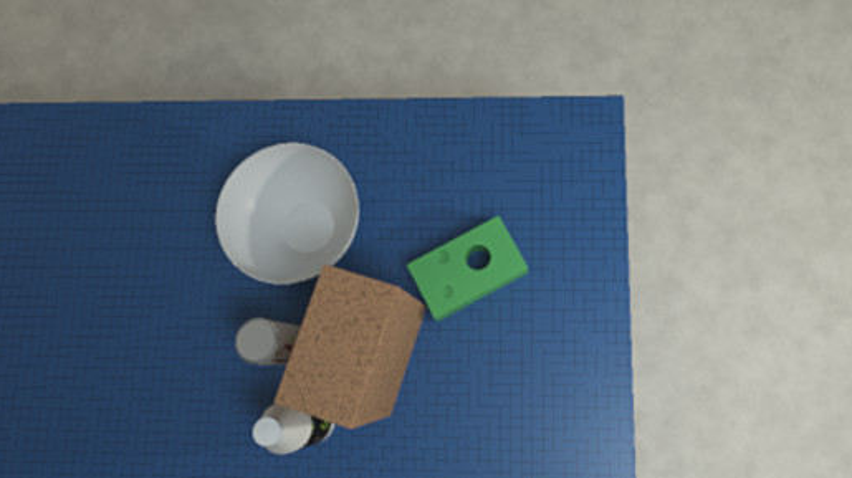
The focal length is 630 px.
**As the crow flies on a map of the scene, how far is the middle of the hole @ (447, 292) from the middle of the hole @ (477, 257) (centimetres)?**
6.1 centimeters.

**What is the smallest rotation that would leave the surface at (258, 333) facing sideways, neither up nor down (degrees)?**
90°.

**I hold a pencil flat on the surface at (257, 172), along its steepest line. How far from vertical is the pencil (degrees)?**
27°.

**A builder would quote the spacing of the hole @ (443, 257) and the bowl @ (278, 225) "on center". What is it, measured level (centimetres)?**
20.3 centimeters.

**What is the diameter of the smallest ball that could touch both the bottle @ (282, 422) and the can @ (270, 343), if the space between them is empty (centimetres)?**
4.8 centimeters.

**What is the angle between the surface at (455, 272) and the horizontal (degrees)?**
1°.

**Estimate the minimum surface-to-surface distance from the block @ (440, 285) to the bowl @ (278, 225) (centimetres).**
7.8 centimeters.

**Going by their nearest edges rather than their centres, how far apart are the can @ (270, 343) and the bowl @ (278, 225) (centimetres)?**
4.7 centimeters.

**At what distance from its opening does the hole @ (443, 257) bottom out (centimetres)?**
0.5 centimeters.

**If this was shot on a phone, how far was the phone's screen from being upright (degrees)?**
75°.

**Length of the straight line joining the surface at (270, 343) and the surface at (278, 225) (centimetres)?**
21.6 centimeters.

